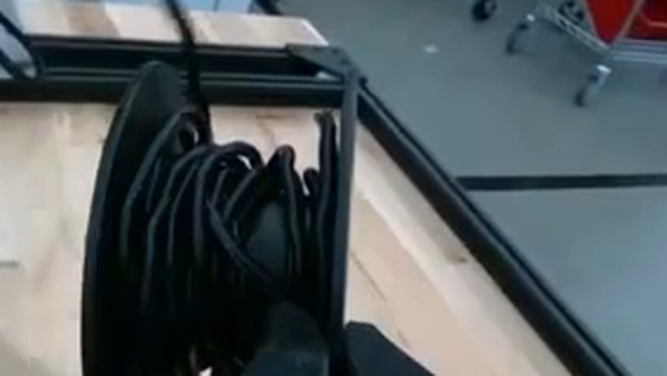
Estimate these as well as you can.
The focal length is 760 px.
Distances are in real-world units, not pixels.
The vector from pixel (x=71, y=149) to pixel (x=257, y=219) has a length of 16.9 inches.
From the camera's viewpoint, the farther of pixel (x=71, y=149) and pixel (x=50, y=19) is pixel (x=50, y=19).
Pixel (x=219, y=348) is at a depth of 4.9 inches.
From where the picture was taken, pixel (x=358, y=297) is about 19.2 inches away.
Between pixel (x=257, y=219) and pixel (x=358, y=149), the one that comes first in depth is pixel (x=257, y=219).
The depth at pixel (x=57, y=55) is 23.3 inches.
